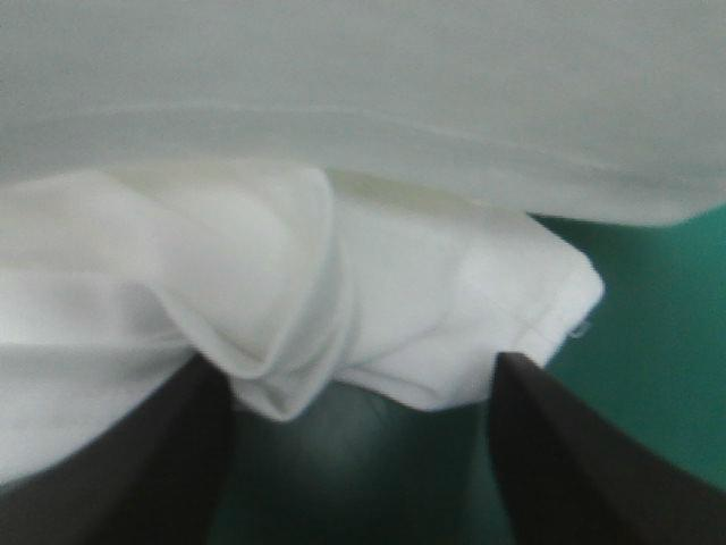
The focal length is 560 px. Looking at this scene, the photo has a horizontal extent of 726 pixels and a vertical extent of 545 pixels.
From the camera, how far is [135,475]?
7.3 cm

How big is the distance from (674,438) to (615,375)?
2.1 cm

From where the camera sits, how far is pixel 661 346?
0.144 meters

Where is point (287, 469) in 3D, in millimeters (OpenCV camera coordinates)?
(-15, 48, 120)

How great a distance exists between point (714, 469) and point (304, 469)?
102 millimetres

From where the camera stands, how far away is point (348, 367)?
0.397ft

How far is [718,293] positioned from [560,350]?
5.0 cm

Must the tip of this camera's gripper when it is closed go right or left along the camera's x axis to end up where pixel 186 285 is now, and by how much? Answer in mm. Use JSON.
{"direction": "left", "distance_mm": 36}

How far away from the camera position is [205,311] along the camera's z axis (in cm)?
11.3

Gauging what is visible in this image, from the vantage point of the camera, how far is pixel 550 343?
130 mm

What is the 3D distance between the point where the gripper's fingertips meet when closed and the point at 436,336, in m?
0.020

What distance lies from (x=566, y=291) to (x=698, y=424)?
0.050 meters

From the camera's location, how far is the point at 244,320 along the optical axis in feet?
0.371

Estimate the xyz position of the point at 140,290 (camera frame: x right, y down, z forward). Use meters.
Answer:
(-0.043, 0.009, 0.110)

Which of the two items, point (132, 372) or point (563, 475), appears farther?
point (132, 372)

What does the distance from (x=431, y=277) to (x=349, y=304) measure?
0.020 metres

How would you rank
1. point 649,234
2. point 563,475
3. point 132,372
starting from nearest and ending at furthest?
point 563,475 → point 132,372 → point 649,234

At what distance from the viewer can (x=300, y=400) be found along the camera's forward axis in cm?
11.7

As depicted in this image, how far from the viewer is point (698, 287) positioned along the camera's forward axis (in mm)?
151

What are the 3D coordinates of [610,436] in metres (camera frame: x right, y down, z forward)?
(0.037, 0.028, 0.084)

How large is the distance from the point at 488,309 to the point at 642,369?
1.82 inches

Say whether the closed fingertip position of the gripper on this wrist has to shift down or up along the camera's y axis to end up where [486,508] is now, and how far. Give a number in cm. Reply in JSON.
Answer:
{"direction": "down", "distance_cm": 2.8}

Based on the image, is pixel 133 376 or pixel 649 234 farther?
pixel 649 234

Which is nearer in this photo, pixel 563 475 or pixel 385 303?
pixel 563 475

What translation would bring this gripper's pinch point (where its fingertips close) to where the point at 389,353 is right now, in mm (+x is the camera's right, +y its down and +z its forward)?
(5, -8, 3)

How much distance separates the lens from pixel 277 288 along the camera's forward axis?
11.5 cm

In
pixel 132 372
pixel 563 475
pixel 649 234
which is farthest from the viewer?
pixel 649 234
